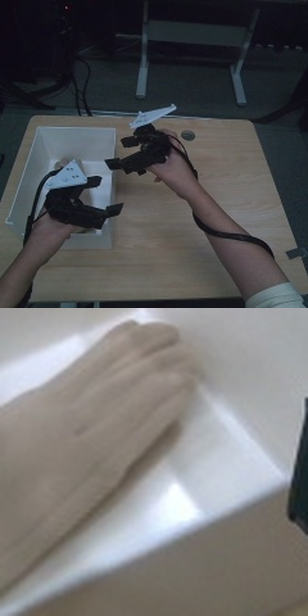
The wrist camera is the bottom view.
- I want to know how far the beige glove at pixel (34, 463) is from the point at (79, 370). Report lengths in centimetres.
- 6.3cm.
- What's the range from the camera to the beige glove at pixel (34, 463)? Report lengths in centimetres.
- 31.5cm.
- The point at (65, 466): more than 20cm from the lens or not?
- Yep.
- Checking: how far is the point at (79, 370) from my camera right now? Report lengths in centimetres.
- 34.4cm.
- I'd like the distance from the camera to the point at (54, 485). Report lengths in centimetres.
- 31.3cm.
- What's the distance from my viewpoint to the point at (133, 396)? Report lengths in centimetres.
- 34.1cm.
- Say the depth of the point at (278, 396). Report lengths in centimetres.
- 31.9cm.
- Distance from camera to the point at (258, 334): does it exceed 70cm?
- Nope.
